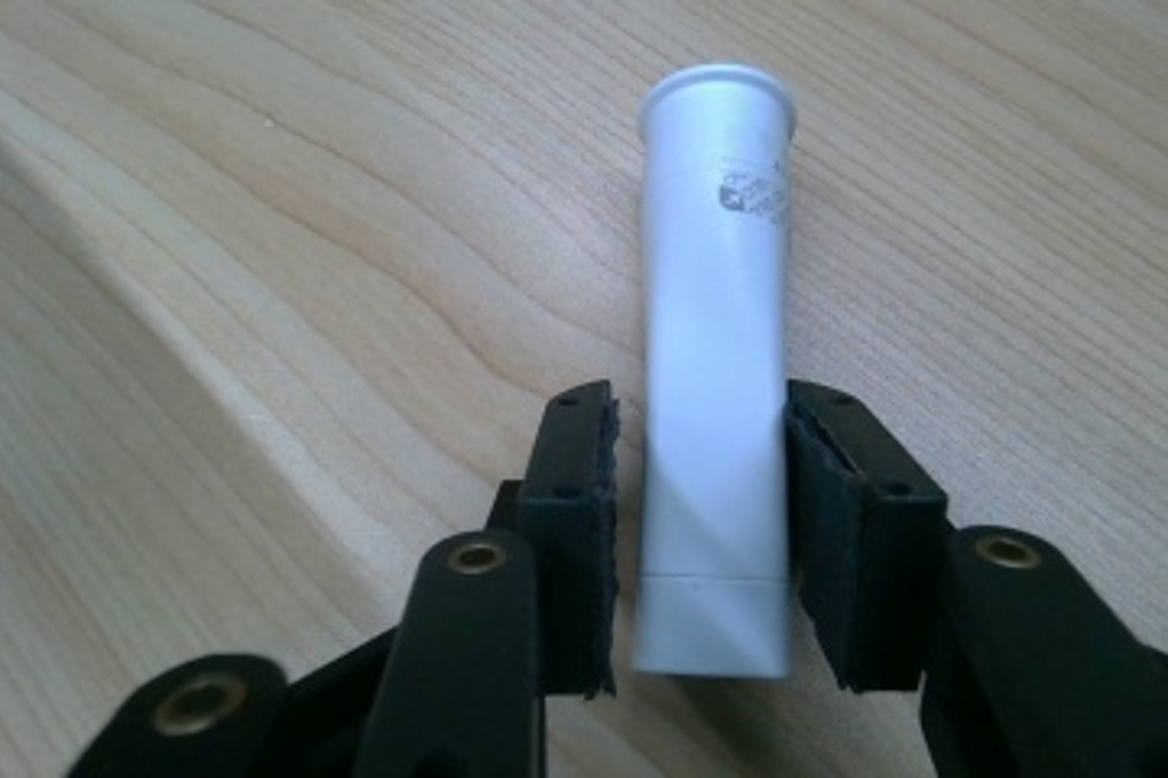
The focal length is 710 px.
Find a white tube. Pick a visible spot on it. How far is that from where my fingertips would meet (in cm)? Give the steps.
Where the fingertips would meet: at (693, 442), depth ~ 11.2 cm
White tube: at (718, 121), depth ~ 10.5 cm
Ahead = object depth - fingertip depth = 10.5 - 11.2 = -0.7 cm
Right of the fingertips ~ 0.3 cm
Down from the fingertips ~ -4.9 cm
Total distance = sqrt(ahead**2 + right**2 + down**2) = sqrt((-0.7)**2 + 0.3**2 + (-4.9)**2) = 5.0 cm
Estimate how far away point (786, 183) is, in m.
0.107
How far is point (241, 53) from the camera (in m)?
0.142
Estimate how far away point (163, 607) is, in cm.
10.4
